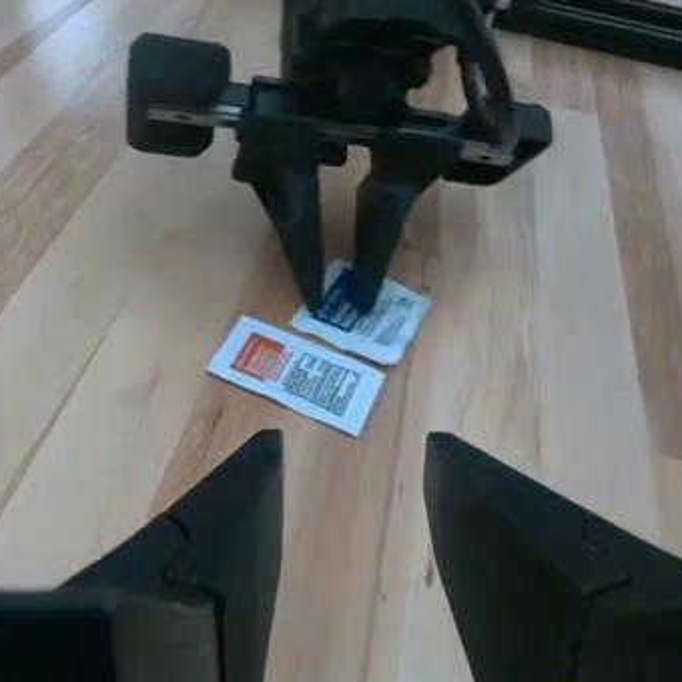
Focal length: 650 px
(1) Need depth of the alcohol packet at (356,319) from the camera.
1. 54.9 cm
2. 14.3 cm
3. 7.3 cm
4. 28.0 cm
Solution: 4
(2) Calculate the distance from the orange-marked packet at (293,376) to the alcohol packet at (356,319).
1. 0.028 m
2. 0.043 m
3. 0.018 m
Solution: 2
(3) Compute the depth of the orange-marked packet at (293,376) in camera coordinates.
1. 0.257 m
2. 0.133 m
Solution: 1
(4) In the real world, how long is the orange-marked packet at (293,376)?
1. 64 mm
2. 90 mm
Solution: 1
